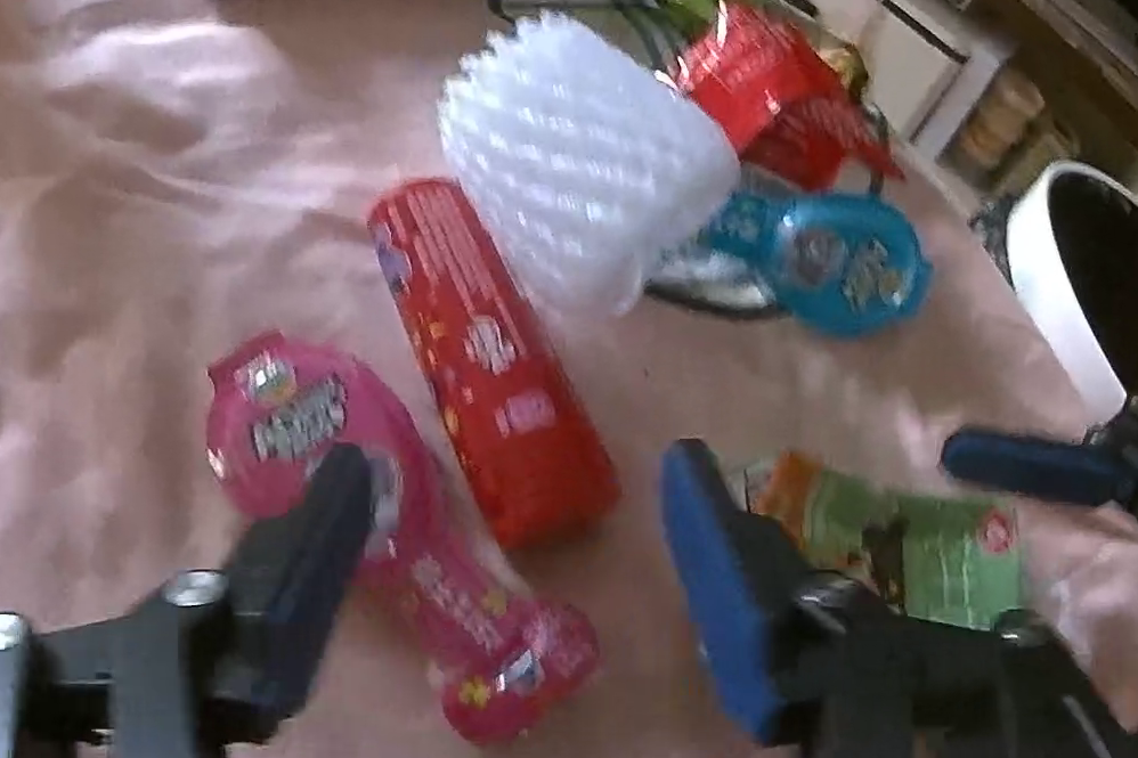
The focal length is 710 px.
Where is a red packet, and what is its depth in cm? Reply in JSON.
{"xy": [493, 356], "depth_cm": 14.8}
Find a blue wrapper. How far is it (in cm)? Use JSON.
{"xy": [827, 259], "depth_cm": 20.1}
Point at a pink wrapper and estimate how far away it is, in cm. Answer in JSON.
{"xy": [408, 463], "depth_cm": 14.4}
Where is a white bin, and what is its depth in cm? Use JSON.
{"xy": [1102, 302], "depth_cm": 32.6}
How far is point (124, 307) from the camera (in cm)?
16.1
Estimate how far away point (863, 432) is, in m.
0.19
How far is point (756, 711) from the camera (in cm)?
6.5
